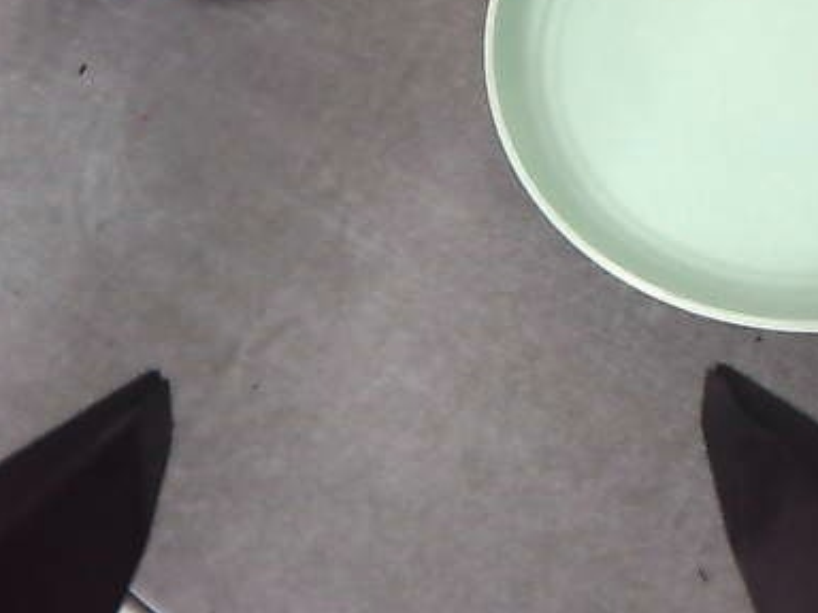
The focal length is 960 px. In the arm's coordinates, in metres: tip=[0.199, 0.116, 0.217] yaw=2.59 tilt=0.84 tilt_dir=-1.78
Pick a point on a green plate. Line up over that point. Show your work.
Green plate: pixel (802, 35)
Where the gripper would land: (660, 510)
Error right in the image ~ 0.061 m
Error up in the image ~ 0.148 m
Image right, in the arm's axes = (cos(yaw), sin(yaw)) = (cos(2.59), sin(2.59)) = (-0.852, 0.524)
Image up, in the arm's axes = (-sin(yaw), cos(yaw)) = (-0.524, -0.852)
Move = error right * image right + error up * image up = 0.061 * (-0.852, 0.524) + 0.148 * (-0.524, -0.852) = (-0.130, -0.094) m
Goal = tip + move = (0.199, 0.116) + (-0.130, -0.094) = (0.069, 0.022) m
Length of the move = sqrt((-0.130)**2 + (-0.094)**2) = 0.160 m
Lined up already (within 0.02 m)? 0.160 >= 0.02, so no
